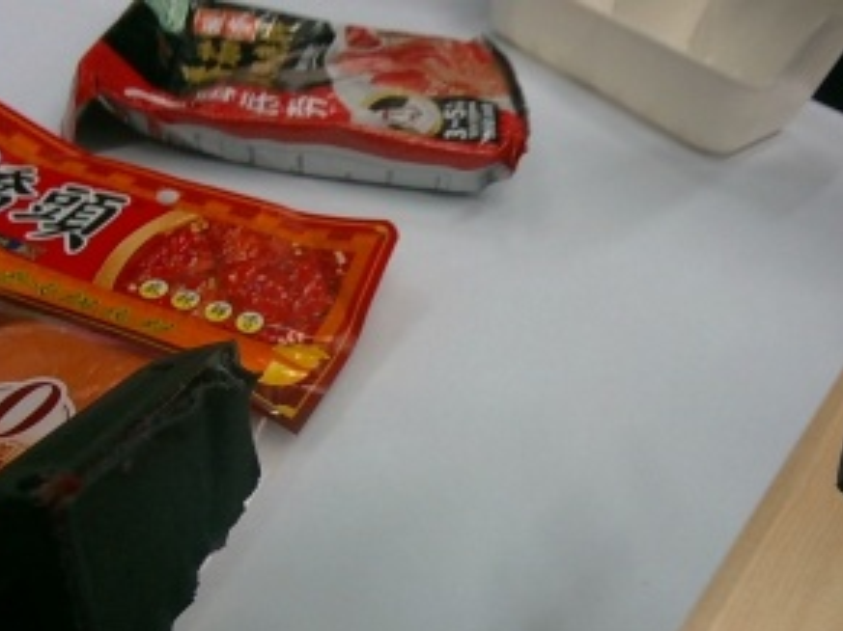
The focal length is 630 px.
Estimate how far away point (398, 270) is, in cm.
25.7
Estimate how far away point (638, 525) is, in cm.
19.6
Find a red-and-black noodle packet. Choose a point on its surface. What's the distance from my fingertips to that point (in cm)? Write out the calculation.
Where the fingertips would meet: pixel (540, 389), depth ≈ 11.4 cm
Red-and-black noodle packet: pixel (323, 88), depth ≈ 29.3 cm
Ahead = object depth - fingertip depth = 29.3 - 11.4 = 17.9 cm
Right of the fingertips ≈ -8.6 cm
Down from the fingertips ≈ -12.9 cm
Straight-line distance = √(ahead² + right² + down²) = √(17.9² + (-8.6)² + (-12.9)²) = 23.7 cm
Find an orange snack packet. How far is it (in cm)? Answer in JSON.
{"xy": [91, 276], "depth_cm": 20.5}
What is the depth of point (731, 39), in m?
0.47
